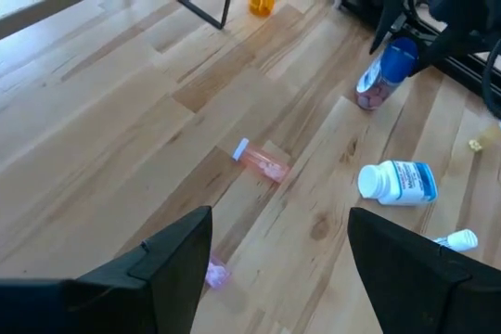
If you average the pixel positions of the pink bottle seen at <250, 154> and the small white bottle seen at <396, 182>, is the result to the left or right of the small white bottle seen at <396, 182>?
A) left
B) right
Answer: A
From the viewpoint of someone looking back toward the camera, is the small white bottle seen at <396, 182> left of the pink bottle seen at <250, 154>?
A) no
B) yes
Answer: B
